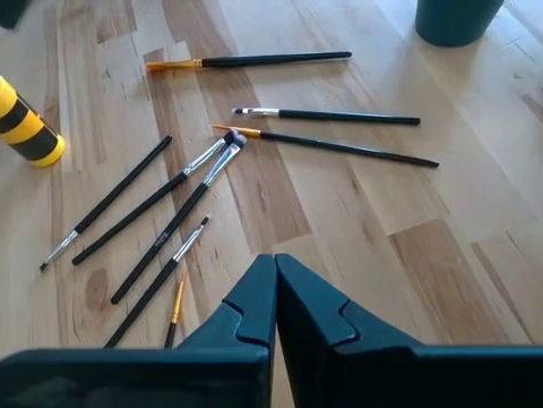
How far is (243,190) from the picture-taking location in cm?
26.8

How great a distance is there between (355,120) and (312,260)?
11.6 centimetres

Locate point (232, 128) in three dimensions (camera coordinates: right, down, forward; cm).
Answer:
(-3.1, -6.0, 29.0)

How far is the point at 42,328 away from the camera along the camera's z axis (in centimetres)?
23.6

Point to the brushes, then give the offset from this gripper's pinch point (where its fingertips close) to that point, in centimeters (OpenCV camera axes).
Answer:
[179,217], offset (-6.9, -0.9, 14.9)

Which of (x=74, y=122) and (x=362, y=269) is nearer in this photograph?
(x=362, y=269)

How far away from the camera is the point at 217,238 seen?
25.3cm

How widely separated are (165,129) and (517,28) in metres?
0.299

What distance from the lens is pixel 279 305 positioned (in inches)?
3.40

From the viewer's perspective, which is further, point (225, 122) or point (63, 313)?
point (225, 122)

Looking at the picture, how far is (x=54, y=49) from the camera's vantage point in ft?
1.210

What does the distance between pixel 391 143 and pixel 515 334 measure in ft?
0.460

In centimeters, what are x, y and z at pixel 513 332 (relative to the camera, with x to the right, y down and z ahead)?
(13.3, 7.1, 21.1)

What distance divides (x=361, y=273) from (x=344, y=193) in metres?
0.058

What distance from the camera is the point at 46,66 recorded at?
0.358m

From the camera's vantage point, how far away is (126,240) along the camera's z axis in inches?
10.22

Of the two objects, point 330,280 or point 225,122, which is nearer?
point 330,280

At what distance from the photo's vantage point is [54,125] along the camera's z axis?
319mm
